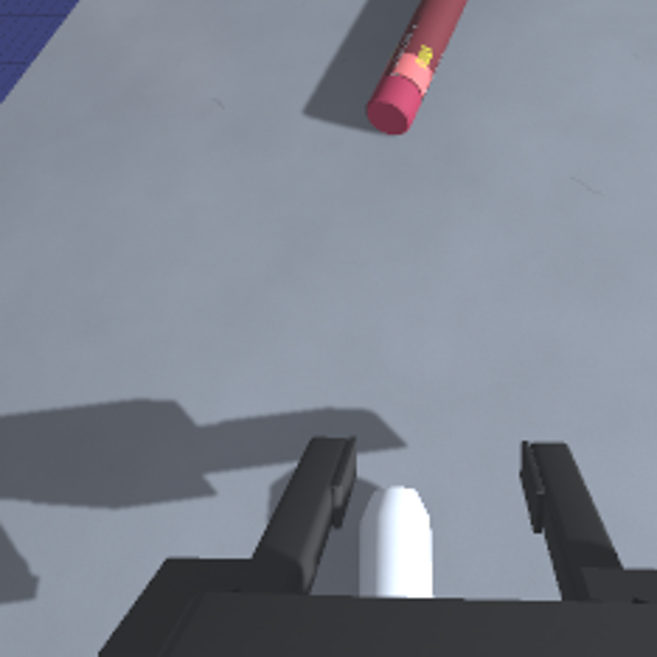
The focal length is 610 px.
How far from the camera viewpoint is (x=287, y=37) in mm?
283

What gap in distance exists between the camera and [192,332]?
8.42 inches

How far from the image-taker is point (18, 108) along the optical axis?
0.987 feet

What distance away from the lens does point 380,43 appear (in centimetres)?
26.5

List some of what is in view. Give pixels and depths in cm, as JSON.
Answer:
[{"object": "marker", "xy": [428, 35], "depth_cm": 23.4}]
